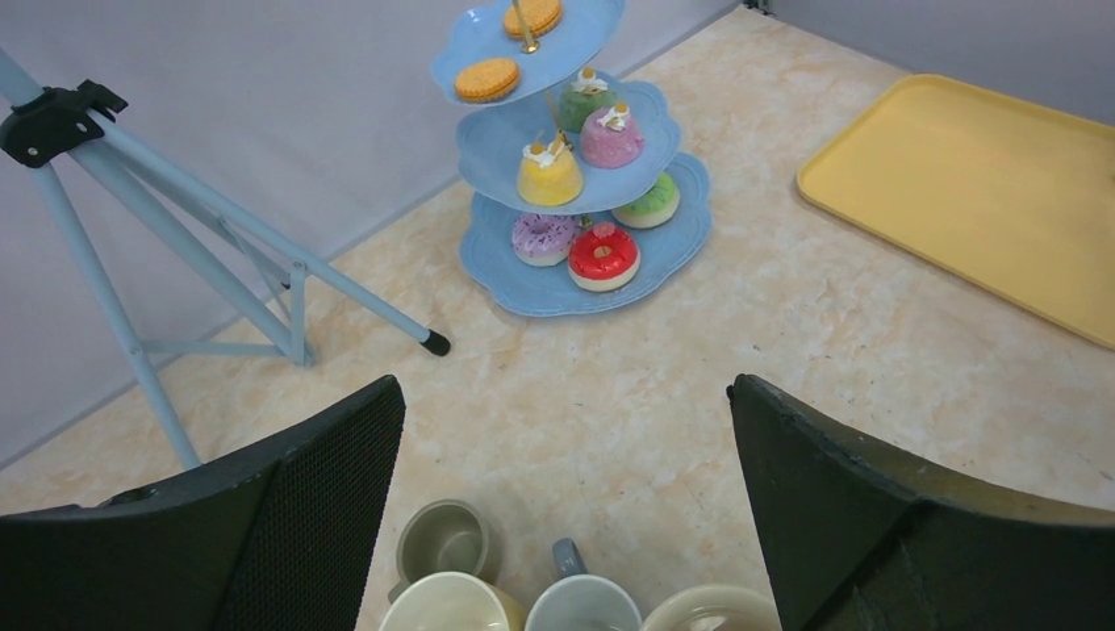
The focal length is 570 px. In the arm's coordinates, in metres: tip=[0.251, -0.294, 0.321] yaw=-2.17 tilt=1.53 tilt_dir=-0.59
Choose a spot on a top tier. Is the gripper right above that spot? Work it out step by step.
Top tier: at (571, 45)
Spot straight below the gripper: (661, 612)
Error right in the picture ~ -0.014 m
Error up in the picture ~ 0.339 m
Picture right, in the arm's axes = (cos(yaw), sin(yaw)) = (cos(-2.17), sin(-2.17)) = (-0.564, -0.826)
Picture up, in the arm's axes = (-sin(yaw), cos(yaw)) = (0.826, -0.564)
Move = error right * picture right + error up * picture up = -0.014 * (-0.564, -0.826) + 0.339 * (0.826, -0.564) = (0.288, -0.180) m
New position = tip + move = (0.251, -0.294) + (0.288, -0.180) = (0.539, -0.474) m
Distance to move = sqrt(0.288**2 + (-0.180)**2) = 0.340 m
Lined up (within 0.02 m)? 0.340 >= 0.02, so no
